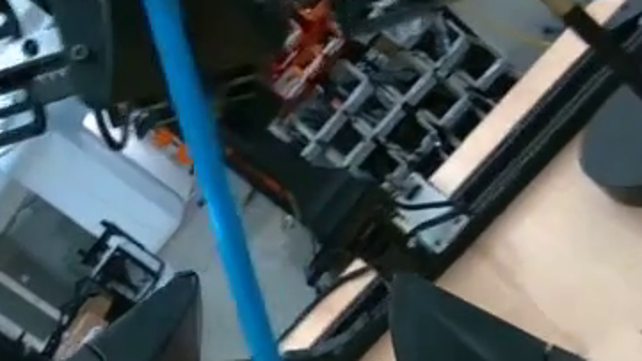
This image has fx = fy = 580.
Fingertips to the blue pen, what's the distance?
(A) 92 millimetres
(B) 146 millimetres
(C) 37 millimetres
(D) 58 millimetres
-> (D)
